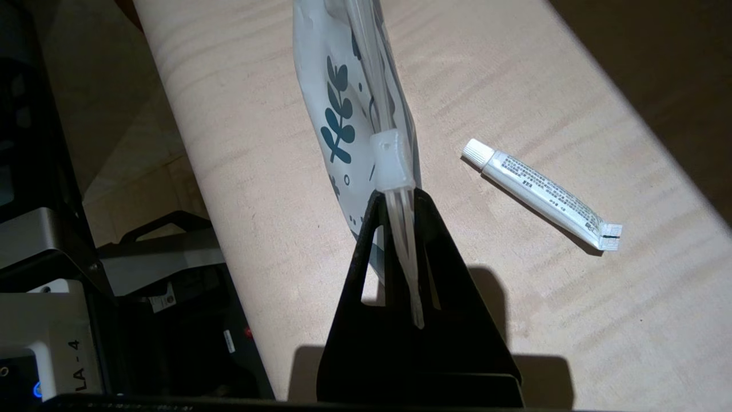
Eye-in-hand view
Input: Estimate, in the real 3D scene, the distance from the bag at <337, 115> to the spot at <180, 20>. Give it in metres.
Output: 0.146
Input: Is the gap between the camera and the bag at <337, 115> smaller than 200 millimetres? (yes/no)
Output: Yes
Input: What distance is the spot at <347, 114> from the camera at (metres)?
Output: 0.152
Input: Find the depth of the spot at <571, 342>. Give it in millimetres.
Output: 151
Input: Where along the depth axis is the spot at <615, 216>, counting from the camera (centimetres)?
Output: 16.4
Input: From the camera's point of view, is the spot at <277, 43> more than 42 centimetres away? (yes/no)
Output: No
